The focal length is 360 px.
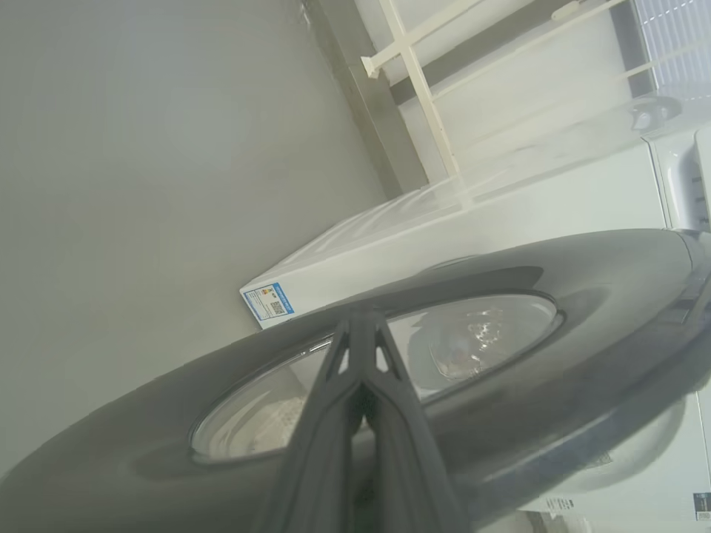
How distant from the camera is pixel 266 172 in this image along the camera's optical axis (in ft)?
2.931

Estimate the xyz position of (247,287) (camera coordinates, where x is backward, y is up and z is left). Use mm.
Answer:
(-732, -42, 213)

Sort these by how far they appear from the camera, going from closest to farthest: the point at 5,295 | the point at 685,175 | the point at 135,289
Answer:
the point at 685,175 < the point at 5,295 < the point at 135,289

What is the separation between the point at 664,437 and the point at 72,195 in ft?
3.036

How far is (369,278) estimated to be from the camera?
0.563 metres

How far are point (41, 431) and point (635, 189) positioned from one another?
751mm

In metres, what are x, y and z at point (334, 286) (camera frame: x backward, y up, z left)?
(-0.608, -0.034, 0.034)

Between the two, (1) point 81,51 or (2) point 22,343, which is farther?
(1) point 81,51

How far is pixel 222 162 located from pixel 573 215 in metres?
0.691

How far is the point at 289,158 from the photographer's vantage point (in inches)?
38.13

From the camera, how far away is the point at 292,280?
0.660 metres

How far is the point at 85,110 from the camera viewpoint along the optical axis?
1.939ft

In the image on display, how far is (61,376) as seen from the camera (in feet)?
1.614

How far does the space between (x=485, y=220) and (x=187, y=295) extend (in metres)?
0.526

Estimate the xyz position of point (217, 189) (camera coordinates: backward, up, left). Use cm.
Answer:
(-76.7, 16.3, 28.9)

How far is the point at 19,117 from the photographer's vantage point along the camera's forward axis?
516mm

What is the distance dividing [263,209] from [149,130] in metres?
0.275

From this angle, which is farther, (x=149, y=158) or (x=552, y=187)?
(x=149, y=158)

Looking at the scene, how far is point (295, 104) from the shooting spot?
3.434 feet

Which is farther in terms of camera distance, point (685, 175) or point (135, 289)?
point (135, 289)

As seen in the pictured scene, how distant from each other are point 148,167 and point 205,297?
258 mm

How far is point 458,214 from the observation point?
44.5 centimetres

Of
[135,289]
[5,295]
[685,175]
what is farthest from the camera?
[135,289]
